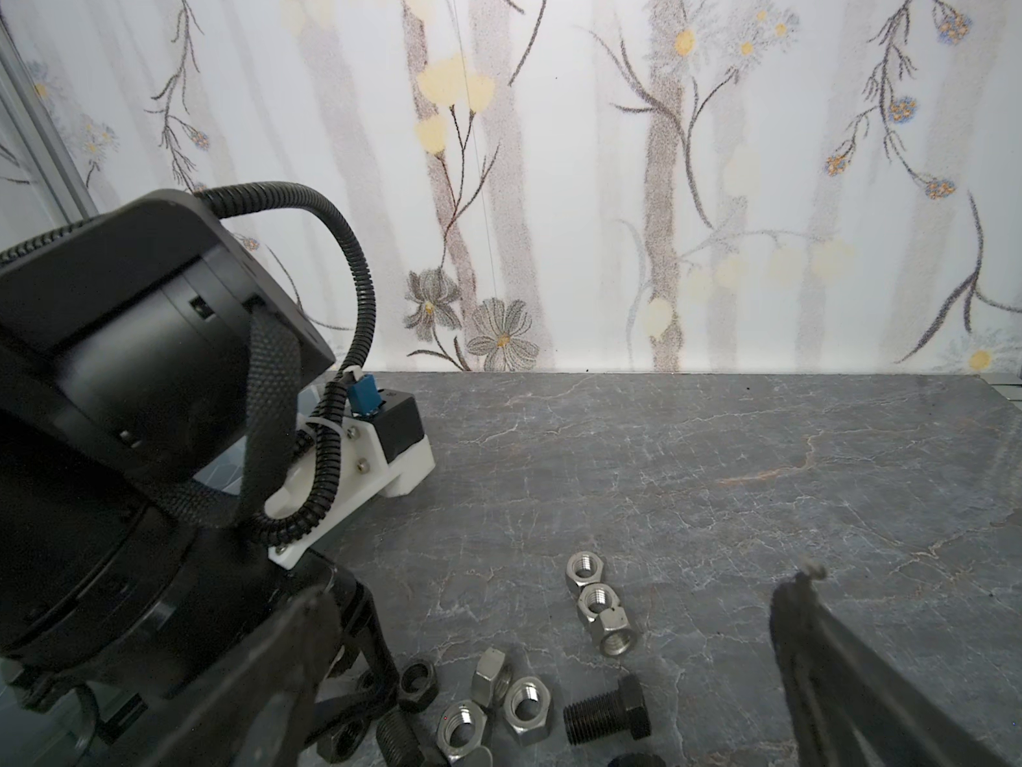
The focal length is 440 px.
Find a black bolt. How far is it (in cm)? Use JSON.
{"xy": [615, 711], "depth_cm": 21.6}
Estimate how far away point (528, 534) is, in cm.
34.5
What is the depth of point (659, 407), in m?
0.47
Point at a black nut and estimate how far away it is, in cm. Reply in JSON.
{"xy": [416, 687], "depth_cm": 24.6}
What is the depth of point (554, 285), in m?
0.54
